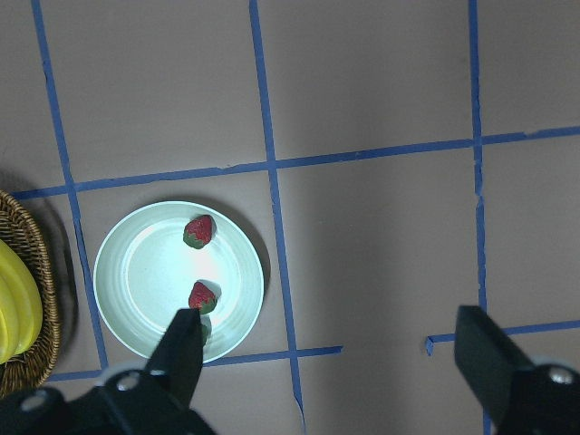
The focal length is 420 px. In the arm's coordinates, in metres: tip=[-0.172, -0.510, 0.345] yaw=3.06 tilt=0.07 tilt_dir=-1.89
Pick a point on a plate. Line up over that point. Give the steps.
Plate: at (136, 272)
Spot straight below the gripper: (309, 209)
Error right in the picture ≈ -0.206 m
Error up in the picture ≈ -0.071 m
Picture right, in the arm's axes = (cos(yaw), sin(yaw)) = (cos(3.06), sin(3.06)) = (-0.997, 0.082)
Picture up, in the arm's axes = (-sin(yaw), cos(yaw)) = (-0.082, -0.997)
Move = error right · picture right + error up · picture up = -0.206 · (-0.997, 0.082) + (-0.071) · (-0.082, -0.997) = (0.211, 0.054) m
New position = tip + move = (-0.172, -0.510) + (0.211, 0.054) = (0.039, -0.456) m
Distance to move = √(0.211² + 0.054²) = 0.218 m
Lined up before moving (within 0.02 m)? 0.218 ≥ 0.02, so no
